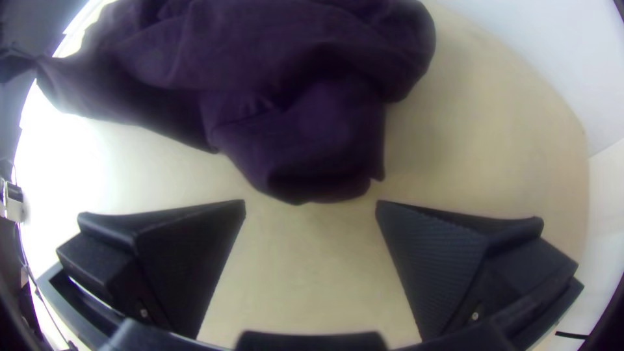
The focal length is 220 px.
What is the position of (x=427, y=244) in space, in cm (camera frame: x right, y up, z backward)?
(4.0, -3.3, -6.5)

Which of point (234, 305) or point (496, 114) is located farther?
point (496, 114)

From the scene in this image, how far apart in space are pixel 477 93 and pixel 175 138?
269 millimetres

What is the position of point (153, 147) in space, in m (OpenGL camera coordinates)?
(-0.133, 0.002, -0.152)

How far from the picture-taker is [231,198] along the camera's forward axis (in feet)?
0.459

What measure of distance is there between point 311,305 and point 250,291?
40mm

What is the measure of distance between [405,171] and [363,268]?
2.79 inches

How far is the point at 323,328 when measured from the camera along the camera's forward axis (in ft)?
0.365

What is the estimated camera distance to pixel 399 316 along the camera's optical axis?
0.368ft

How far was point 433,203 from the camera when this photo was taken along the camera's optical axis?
0.137 m

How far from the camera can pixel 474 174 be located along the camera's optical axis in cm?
14.3

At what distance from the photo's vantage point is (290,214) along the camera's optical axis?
0.137 metres

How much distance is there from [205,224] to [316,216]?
7.8cm

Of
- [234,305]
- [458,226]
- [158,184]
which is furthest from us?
[158,184]

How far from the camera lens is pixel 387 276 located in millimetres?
123

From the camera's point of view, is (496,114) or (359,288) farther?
(496,114)

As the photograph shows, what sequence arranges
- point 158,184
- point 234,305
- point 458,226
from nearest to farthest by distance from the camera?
point 458,226, point 234,305, point 158,184

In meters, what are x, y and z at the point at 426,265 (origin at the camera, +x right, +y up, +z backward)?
(0.041, -0.042, -0.065)

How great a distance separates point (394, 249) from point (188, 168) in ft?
0.475

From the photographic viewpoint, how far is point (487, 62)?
18.1 cm

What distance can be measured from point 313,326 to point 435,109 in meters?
0.185

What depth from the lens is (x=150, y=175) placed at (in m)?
0.145

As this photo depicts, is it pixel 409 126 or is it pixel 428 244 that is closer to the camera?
pixel 428 244
